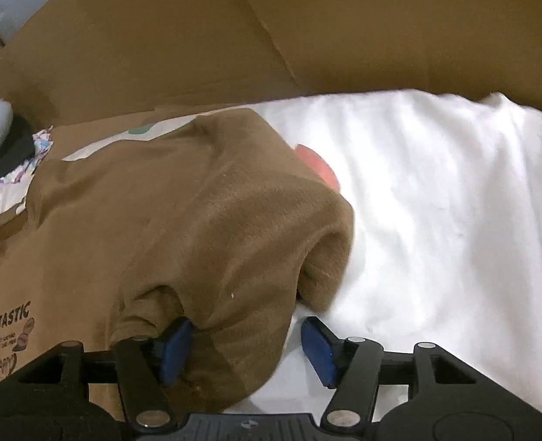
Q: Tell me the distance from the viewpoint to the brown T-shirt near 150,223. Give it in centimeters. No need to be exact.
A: Around 21 centimeters
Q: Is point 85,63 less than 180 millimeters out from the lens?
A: No
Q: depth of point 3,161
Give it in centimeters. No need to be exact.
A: Around 43 centimeters
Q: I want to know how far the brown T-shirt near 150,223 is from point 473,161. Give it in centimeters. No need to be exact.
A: Around 20 centimeters
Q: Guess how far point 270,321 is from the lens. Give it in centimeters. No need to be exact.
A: Around 13 centimeters
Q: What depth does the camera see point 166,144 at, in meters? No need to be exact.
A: Around 0.26 meters
